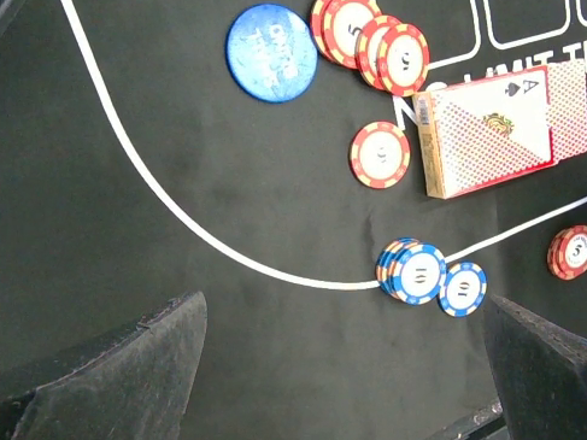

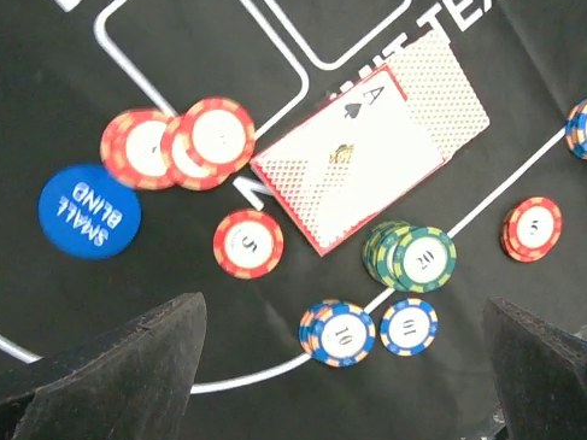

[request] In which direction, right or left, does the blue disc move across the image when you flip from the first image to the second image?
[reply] left
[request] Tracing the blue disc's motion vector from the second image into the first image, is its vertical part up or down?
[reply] up
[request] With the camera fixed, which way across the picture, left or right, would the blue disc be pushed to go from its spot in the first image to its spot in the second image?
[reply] left
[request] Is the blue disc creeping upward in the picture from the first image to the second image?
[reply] no
